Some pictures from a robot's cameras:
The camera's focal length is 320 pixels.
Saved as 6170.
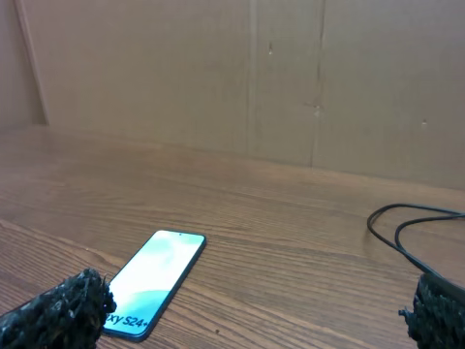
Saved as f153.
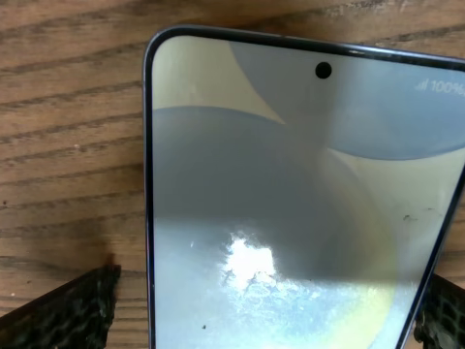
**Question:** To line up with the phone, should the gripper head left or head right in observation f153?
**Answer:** right

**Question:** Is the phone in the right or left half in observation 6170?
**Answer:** left

